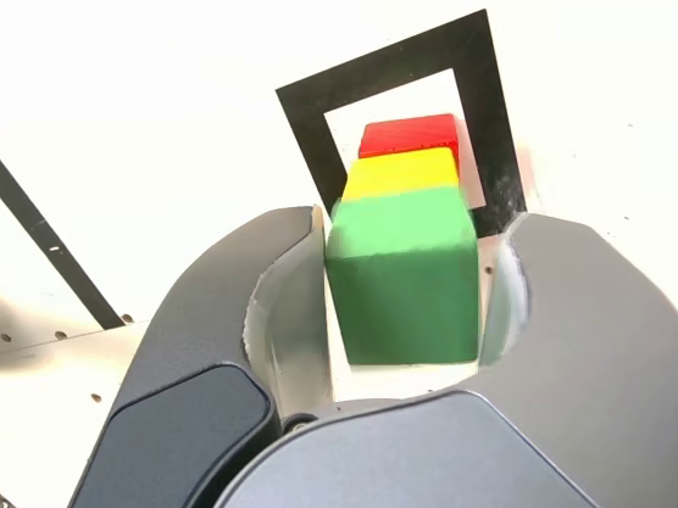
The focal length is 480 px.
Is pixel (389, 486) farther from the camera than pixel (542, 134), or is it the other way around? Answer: pixel (542, 134)
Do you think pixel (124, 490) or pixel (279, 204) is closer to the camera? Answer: pixel (124, 490)
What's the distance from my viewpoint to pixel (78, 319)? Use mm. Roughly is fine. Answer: 330
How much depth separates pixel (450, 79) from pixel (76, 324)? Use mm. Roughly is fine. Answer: 119
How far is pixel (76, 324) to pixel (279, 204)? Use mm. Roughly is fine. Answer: 191
